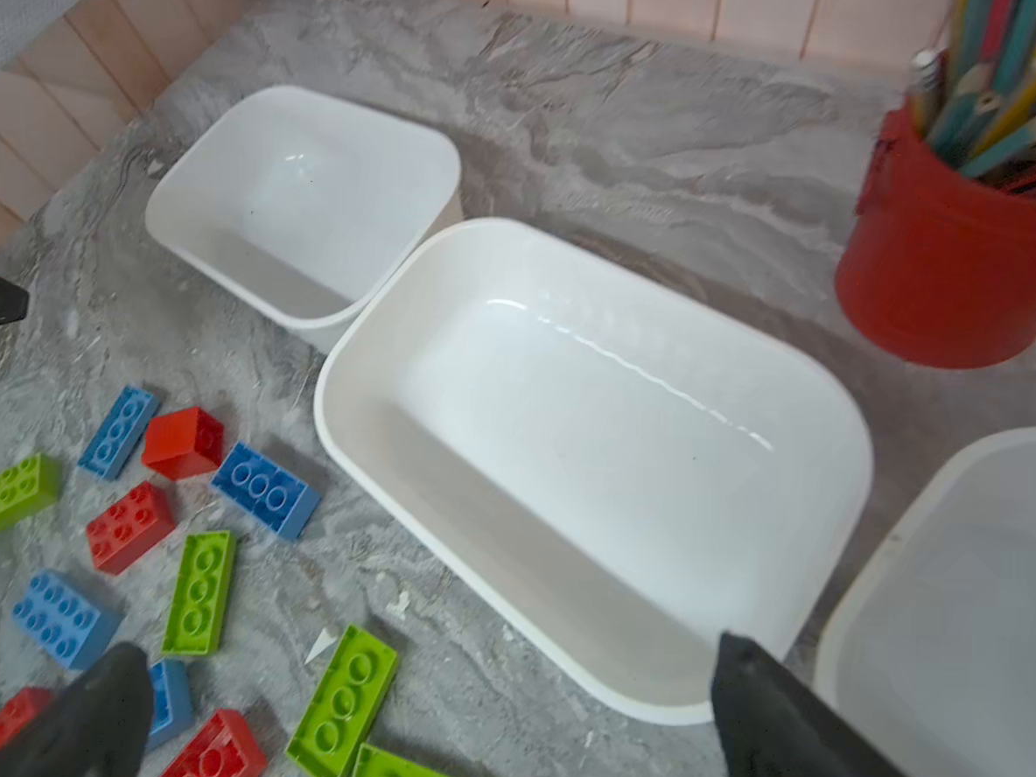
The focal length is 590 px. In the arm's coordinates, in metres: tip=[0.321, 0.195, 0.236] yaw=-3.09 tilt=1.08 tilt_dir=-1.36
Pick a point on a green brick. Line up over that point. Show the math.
Green brick: pixel (354, 685)
Going straight down, the gripper lands at: (575, 737)
Gap right in the image ~ -0.110 m
Gap up in the image ~ 0.021 m
Image right, in the arm's axes = (cos(yaw), sin(yaw)) = (cos(-3.09), sin(-3.09)) = (-0.999, -0.052)
Image up, in the arm's axes = (-sin(yaw), cos(yaw)) = (0.052, -0.999)
Move = gap right * image right + gap up * image up = -0.110 * (-0.999, -0.052) + 0.021 * (0.052, -0.999) = (0.111, -0.015) m
New position = tip + move = (0.321, 0.195) + (0.111, -0.015) = (0.432, 0.180) m
Length of the move = sqrt(0.111**2 + (-0.015)**2) = 0.112 m
Lined up before moving (within 0.02 m)? 0.112 >= 0.02, so no
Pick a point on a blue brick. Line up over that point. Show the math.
Blue brick: pixel (255, 481)
Going straight down, the gripper lands at: (575, 737)
Gap right in the image ~ -0.182 m
Gap up in the image ~ 0.126 m
Image right, in the arm's axes = (cos(yaw), sin(yaw)) = (cos(-3.09), sin(-3.09)) = (-0.999, -0.052)
Image up, in the arm's axes = (-sin(yaw), cos(yaw)) = (0.052, -0.999)
Move = gap right * image right + gap up * image up = -0.182 * (-0.999, -0.052) + 0.126 * (0.052, -0.999) = (0.188, -0.116) m
New position = tip + move = (0.321, 0.195) + (0.188, -0.116) = (0.509, 0.079) m
Length of the move = sqrt(0.188**2 + (-0.116)**2) = 0.221 m
Lined up before moving (within 0.02 m)? 0.221 >= 0.02, so no
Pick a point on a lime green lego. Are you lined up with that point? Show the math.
Lime green lego: pixel (22, 492)
Going straight down, the gripper lands at: (575, 737)
Gap right in the image ~ -0.373 m
Gap up in the image ~ 0.137 m
Image right, in the arm's axes = (cos(yaw), sin(yaw)) = (cos(-3.09), sin(-3.09)) = (-0.999, -0.052)
Image up, in the arm's axes = (-sin(yaw), cos(yaw)) = (0.052, -0.999)
Move = gap right * image right + gap up * image up = -0.373 * (-0.999, -0.052) + 0.137 * (0.052, -0.999) = (0.380, -0.117) m
New position = tip + move = (0.321, 0.195) + (0.380, -0.117) = (0.701, 0.078) m
Length of the move = sqrt(0.380**2 + (-0.117)**2) = 0.398 m
Lined up (within 0.02 m)? 0.398 >= 0.02, so no
